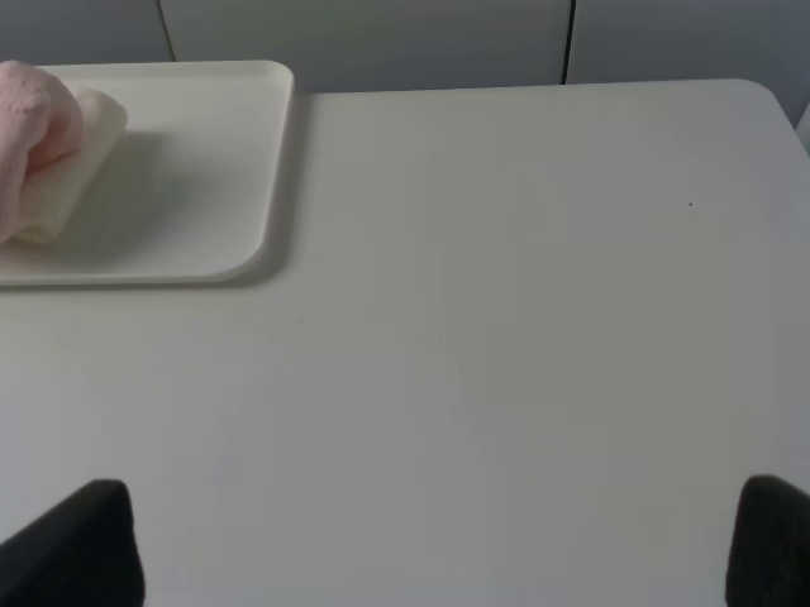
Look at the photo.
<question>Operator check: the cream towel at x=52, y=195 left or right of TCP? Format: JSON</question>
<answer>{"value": "left"}</answer>
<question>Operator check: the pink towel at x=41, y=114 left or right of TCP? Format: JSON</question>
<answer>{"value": "left"}</answer>
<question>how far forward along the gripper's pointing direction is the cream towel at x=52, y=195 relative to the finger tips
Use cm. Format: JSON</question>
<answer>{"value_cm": 38.2}</answer>
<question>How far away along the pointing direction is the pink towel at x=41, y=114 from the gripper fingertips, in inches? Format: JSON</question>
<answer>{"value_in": 14.6}</answer>
